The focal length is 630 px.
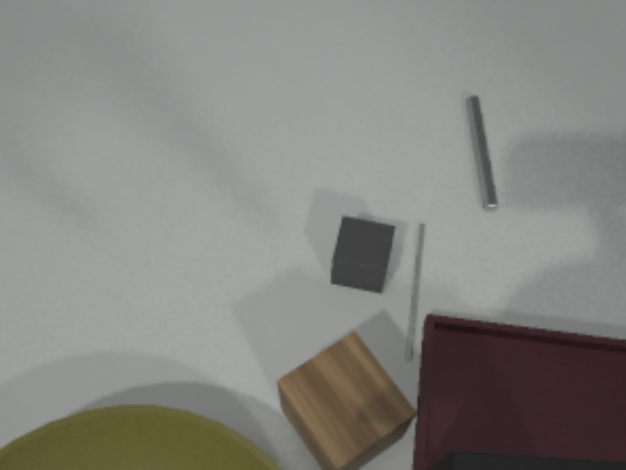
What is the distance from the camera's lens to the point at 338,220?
31.5 cm

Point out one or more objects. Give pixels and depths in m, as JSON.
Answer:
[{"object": "tray", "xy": [538, 395], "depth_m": 0.265}, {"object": "block", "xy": [344, 407], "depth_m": 0.225}]

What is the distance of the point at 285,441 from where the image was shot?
259 millimetres

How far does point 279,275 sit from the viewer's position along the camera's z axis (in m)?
0.299

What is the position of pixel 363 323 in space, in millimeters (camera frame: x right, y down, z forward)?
(24, 41, 286)

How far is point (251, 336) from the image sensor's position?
0.283 m

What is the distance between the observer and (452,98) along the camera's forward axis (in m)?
0.356

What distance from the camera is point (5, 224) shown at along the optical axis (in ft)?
1.028

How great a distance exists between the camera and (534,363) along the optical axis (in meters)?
0.273

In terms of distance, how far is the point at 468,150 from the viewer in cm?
33.8

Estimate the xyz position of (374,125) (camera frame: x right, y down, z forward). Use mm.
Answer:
(33, -58, 346)
